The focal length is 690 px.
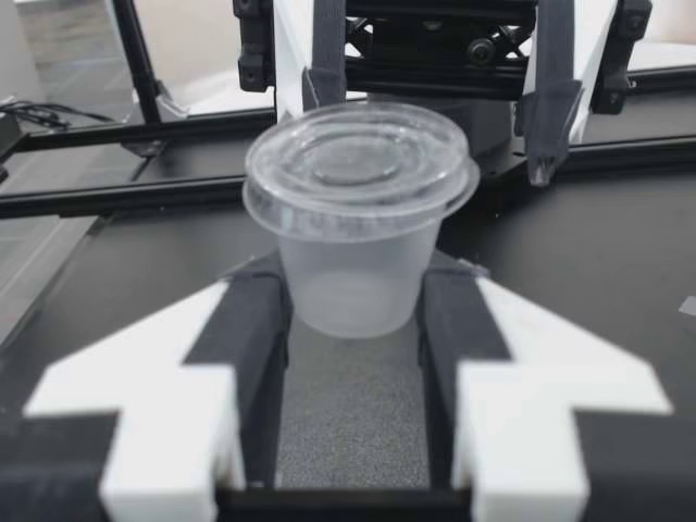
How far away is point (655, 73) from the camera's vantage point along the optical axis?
70.0 cm

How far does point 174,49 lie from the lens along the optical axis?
797 mm

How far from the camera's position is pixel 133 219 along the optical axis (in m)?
0.635

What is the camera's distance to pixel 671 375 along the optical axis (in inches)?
14.77

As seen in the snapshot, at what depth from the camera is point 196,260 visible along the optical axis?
1.804 ft

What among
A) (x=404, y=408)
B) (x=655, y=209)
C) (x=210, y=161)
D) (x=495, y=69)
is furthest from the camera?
(x=210, y=161)

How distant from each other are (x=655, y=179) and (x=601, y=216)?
7.8cm

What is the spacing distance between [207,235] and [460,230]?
21.1 cm

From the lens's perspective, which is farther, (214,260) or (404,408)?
(214,260)

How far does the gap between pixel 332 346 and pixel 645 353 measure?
18.2 cm

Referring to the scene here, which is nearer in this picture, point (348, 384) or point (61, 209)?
point (348, 384)

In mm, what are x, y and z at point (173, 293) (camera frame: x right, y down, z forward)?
(-126, 16, 511)

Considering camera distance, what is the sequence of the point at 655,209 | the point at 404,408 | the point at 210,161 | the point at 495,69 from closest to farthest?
the point at 495,69, the point at 404,408, the point at 655,209, the point at 210,161

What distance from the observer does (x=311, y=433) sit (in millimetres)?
371

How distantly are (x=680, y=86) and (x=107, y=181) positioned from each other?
608 millimetres

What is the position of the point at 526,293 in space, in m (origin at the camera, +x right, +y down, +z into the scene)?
(0.120, 0.015, 0.458)

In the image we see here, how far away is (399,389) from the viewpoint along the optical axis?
391 mm

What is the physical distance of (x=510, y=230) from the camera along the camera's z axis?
1.739 feet

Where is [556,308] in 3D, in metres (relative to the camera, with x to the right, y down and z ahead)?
(0.134, 0.024, 0.440)

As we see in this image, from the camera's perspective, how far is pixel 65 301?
0.522 meters

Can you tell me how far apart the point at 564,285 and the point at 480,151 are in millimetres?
153

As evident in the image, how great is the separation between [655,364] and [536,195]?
221mm

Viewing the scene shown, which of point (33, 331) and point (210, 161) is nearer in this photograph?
point (33, 331)
